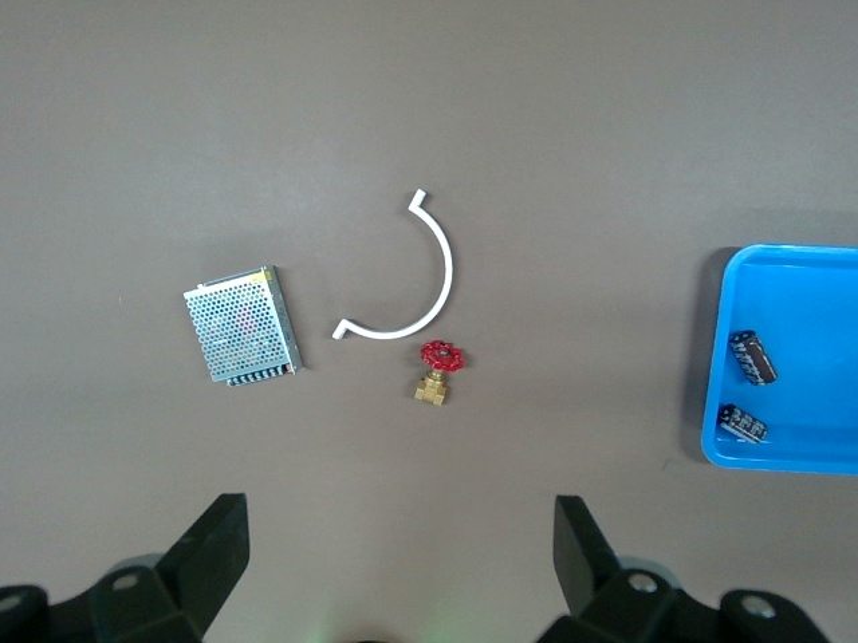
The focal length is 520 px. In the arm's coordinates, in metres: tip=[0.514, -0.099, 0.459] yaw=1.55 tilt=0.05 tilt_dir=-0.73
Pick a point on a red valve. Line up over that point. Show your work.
Red valve: at (440, 361)
Spot straight below the gripper: (437, 330)
Offset right in the image: about 0.004 m
Offset up in the image: about -0.029 m
Image right, in the arm's axes = (cos(yaw), sin(yaw)) = (cos(1.55), sin(1.55)) = (0.021, 1.000)
Image up, in the arm's axes = (-sin(yaw), cos(yaw)) = (-1.000, 0.021)
Move = offset right * image right + offset up * image up = 0.004 * (0.021, 1.000) + (-0.029) * (-1.000, 0.021) = (0.029, 0.003) m
New position = tip + move = (0.514, -0.099) + (0.029, 0.003) = (0.543, -0.096) m
Length of the move = sqrt(0.029^2 + 0.003^2) = 0.029 m
Lined up to begin with (within 0.02 m)? 0.029 >= 0.02, so no
